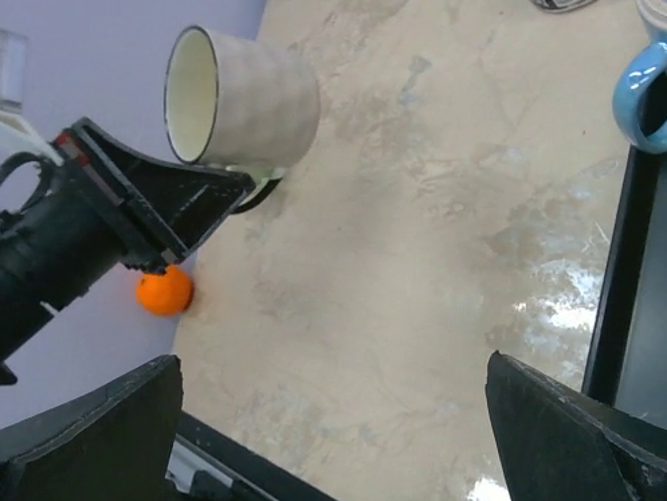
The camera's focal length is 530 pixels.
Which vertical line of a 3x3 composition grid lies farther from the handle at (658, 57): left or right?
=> Left.
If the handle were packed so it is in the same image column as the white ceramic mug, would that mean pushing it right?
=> No.
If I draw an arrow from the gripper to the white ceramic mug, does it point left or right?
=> Left.
